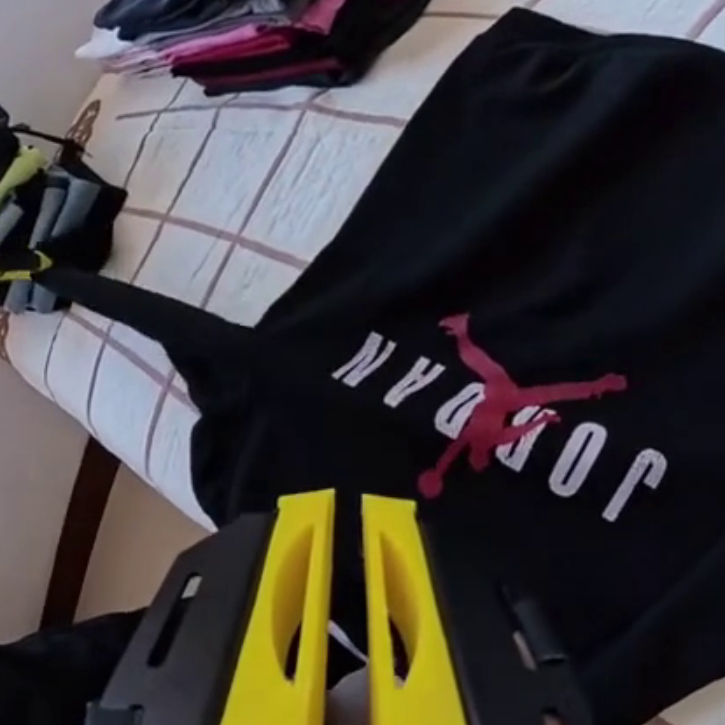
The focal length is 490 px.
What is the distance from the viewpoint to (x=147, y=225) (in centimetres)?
67.5

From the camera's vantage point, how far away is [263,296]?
507mm

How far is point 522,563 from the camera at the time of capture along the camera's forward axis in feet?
1.012

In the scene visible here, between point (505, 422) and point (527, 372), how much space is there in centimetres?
4.1

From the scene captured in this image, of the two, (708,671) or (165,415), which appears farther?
(165,415)

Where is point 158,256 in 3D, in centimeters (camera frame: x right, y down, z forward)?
(-25.8, -15.2, 63.1)

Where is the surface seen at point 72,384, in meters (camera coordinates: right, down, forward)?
(-0.427, 0.003, 0.674)

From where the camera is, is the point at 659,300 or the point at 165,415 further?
the point at 165,415

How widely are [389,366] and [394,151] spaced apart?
221 mm

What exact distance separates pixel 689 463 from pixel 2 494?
156.8 centimetres

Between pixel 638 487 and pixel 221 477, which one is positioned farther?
pixel 221 477

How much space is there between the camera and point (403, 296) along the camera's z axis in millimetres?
419

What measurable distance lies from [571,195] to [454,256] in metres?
0.106

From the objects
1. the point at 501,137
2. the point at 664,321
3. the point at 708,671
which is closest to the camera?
the point at 708,671

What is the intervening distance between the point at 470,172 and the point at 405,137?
8.1 cm

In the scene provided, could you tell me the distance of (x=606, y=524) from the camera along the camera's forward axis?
292 mm

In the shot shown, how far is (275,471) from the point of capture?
42.8 cm

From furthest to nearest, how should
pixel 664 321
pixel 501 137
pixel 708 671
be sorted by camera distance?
pixel 501 137 > pixel 664 321 > pixel 708 671

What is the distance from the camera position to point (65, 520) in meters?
1.327

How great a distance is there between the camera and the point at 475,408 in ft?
1.171

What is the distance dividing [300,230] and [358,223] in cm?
7.4

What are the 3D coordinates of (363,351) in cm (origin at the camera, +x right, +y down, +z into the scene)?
(0.1, -1.0, 42.2)

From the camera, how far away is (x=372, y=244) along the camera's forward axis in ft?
1.492
